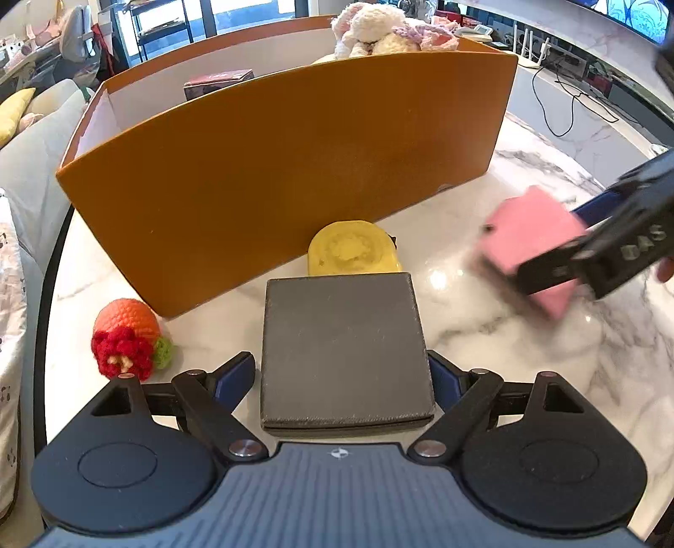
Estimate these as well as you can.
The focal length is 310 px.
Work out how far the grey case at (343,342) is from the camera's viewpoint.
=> I'd estimate 12.2 centimetres.
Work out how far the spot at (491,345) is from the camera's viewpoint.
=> I'd estimate 15.7 centimetres.
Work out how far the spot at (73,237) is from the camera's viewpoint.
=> I'd estimate 22.5 centimetres.
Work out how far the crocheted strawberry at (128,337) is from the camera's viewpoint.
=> I'd estimate 12.2 centimetres.
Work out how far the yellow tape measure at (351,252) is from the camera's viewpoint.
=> I'd estimate 17.1 centimetres.
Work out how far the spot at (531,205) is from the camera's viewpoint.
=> I'd estimate 17.8 centimetres.
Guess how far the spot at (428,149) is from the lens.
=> 18.3 centimetres, roughly.
